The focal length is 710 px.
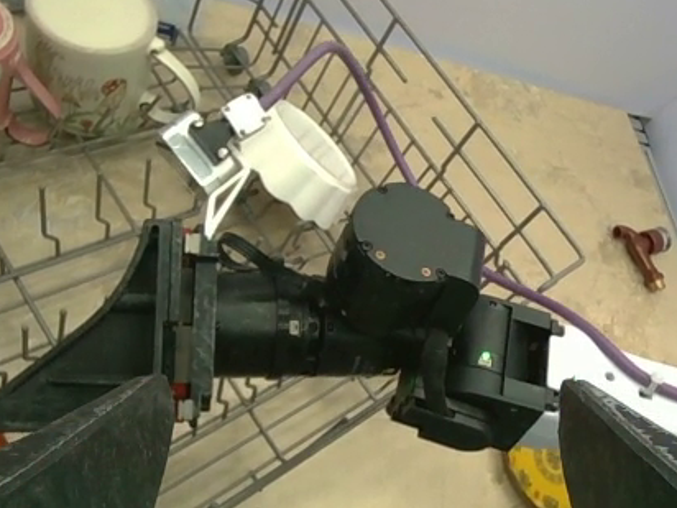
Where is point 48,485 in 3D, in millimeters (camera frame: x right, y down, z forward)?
(-38, 31, 97)

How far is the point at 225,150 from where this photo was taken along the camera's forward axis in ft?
1.202

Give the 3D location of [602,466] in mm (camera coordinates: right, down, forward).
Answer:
(44, 35, 112)

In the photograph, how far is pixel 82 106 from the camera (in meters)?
0.634

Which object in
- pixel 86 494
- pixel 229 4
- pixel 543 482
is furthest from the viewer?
pixel 229 4

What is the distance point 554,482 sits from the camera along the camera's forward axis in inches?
28.84

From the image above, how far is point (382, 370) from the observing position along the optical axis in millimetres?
389

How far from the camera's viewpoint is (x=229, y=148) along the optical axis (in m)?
0.369

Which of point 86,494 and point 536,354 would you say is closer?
point 86,494

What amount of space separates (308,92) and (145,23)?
278mm

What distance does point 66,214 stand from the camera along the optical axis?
0.643 m

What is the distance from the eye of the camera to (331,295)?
0.361 m

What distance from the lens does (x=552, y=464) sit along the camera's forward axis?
2.453ft

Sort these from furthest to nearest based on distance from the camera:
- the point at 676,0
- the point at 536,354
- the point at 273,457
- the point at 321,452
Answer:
1. the point at 676,0
2. the point at 321,452
3. the point at 273,457
4. the point at 536,354

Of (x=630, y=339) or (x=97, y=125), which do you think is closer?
(x=97, y=125)

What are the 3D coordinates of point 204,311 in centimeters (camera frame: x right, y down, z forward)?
(-6.3, 2.8, 34.6)

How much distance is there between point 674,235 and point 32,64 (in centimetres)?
90.4

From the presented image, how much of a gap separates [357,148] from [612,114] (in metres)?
0.532

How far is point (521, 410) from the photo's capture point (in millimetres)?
371

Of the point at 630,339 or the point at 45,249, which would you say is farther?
the point at 630,339

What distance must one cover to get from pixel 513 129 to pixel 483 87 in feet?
0.250

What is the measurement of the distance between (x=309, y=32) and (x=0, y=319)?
1.781 ft

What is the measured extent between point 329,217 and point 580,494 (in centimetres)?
55.7
